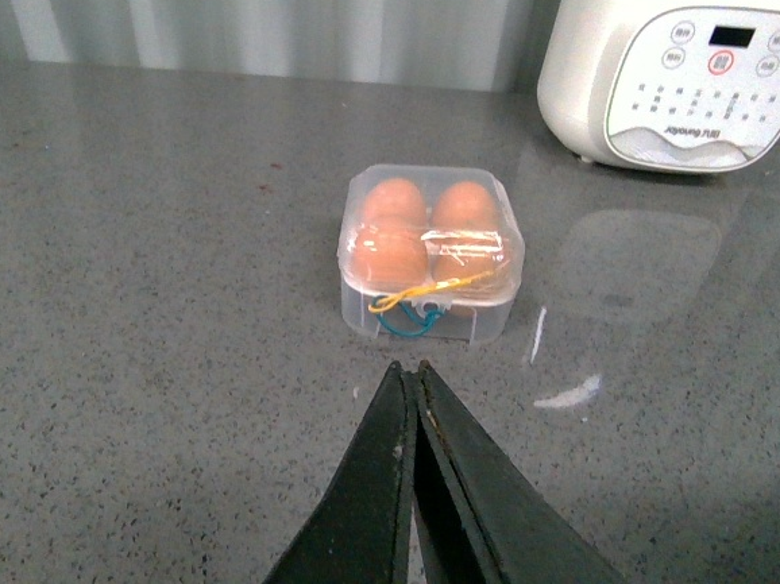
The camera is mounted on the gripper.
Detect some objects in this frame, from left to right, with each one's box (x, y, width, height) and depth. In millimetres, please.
1. clear plastic egg carton: [337, 165, 188, 178]; 288 mm
2. brown egg: [350, 218, 78, 73]; 281 mm
3. brown egg: [360, 178, 66, 50]; 325 mm
4. brown egg: [432, 181, 67, 50]; 322 mm

